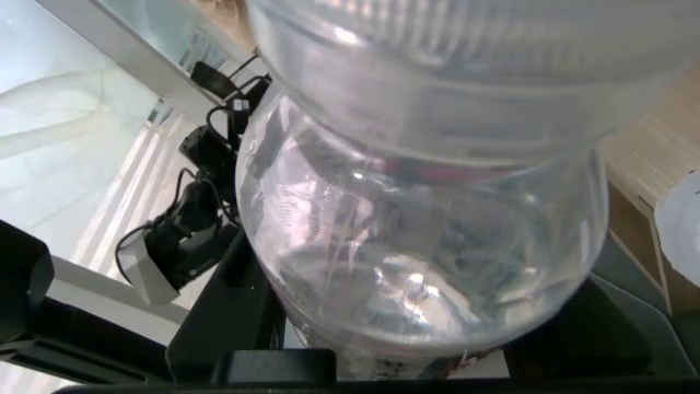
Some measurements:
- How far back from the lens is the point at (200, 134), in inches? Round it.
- Approximately 19 in.
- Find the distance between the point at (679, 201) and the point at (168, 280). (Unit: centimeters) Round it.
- Approximately 65 cm.
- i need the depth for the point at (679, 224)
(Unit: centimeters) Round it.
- Approximately 33 cm.
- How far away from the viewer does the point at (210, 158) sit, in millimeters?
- Approximately 506 mm.
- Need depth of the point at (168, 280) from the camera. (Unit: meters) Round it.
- Approximately 0.55 m.
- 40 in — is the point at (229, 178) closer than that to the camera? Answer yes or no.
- Yes.
